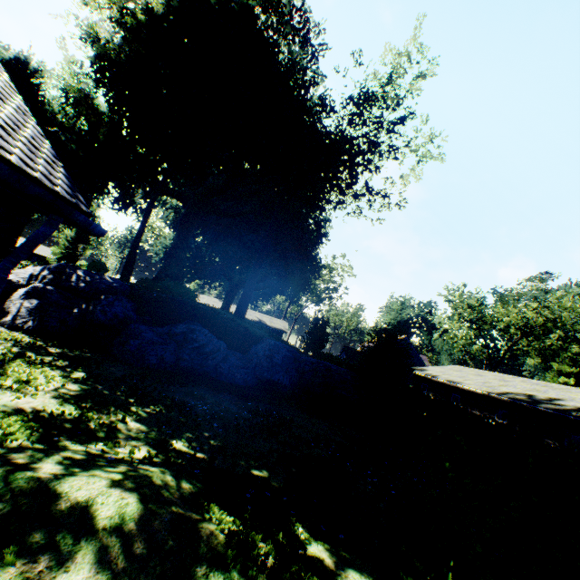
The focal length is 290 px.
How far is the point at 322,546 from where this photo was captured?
4328 millimetres

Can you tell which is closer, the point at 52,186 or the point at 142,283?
the point at 52,186

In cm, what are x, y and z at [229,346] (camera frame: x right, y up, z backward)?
(-330, -310, -1589)

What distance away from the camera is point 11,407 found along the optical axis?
18.3 ft

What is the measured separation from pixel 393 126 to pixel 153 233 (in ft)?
200

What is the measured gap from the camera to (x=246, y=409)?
1053cm

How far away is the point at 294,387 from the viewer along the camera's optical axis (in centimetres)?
1553

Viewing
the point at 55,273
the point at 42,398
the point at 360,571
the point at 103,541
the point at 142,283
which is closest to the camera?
the point at 103,541

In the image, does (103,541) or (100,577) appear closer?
(100,577)

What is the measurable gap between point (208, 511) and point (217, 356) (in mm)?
10379

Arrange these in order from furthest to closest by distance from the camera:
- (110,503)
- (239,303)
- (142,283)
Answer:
(142,283), (239,303), (110,503)

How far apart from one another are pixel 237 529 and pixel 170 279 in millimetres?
28328

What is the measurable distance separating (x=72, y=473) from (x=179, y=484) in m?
1.43

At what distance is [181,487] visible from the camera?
14.3ft

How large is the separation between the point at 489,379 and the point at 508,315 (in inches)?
796

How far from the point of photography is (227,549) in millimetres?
3436

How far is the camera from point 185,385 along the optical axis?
10.8 meters

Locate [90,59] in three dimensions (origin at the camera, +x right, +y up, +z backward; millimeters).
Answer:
(-14998, 17310, -21766)

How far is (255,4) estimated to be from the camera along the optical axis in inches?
749

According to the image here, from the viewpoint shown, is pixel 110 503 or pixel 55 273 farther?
pixel 55 273

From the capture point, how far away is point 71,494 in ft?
11.1

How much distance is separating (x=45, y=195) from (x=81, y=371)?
8.19 m

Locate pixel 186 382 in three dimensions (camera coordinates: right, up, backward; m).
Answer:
(-4.10, -3.67, -11.45)
